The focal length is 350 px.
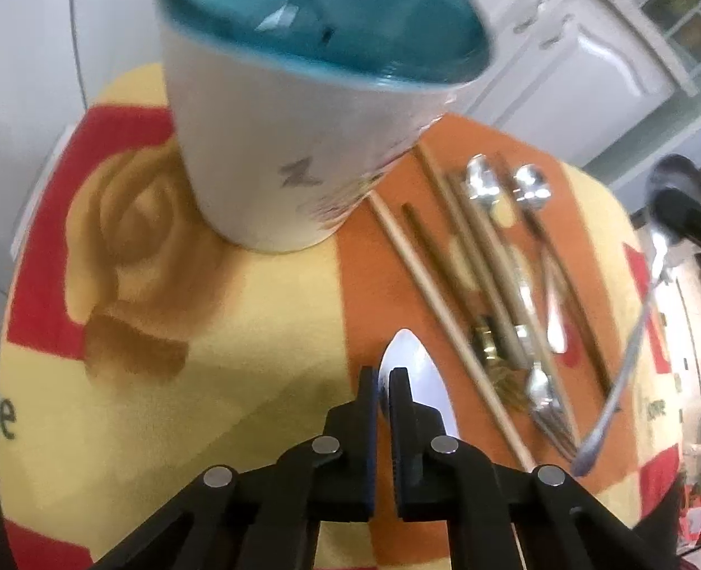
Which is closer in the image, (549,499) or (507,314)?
(549,499)

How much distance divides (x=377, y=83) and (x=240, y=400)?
0.128 m

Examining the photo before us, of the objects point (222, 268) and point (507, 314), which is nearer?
point (222, 268)

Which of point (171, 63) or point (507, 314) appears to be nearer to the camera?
point (171, 63)

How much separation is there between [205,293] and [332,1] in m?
0.149

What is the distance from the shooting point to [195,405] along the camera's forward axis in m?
0.129

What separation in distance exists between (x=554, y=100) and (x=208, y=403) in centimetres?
85.7

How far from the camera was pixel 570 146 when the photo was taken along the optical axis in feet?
2.435

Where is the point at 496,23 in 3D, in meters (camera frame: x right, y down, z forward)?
(0.255, -0.490, 0.461)

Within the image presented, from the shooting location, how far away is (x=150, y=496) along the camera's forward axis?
106 mm

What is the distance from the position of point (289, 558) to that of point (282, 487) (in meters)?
0.019

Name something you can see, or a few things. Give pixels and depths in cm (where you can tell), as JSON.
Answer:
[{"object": "white ceramic spoon", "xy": [412, 373]}, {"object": "floral utensil holder", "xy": [295, 98], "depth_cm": 7.3}]

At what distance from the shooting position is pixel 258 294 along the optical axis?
158mm

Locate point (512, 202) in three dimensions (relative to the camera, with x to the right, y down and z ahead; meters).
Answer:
(0.128, -0.067, 0.250)

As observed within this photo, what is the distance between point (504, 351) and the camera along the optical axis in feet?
0.617

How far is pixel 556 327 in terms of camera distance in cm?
21.2

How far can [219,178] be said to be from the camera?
0.377 feet

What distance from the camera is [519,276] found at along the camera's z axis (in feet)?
0.712
